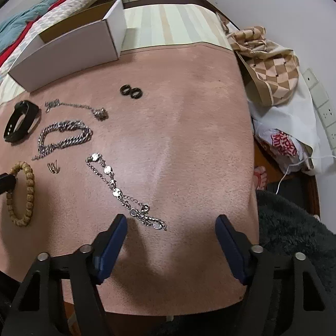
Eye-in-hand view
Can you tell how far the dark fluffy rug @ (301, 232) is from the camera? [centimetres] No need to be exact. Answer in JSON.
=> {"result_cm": 13}
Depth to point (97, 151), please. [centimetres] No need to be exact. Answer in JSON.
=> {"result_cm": 14}
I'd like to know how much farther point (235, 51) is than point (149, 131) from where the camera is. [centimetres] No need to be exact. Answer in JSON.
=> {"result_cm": 30}
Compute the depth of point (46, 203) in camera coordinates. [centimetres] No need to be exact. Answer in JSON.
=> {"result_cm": 13}
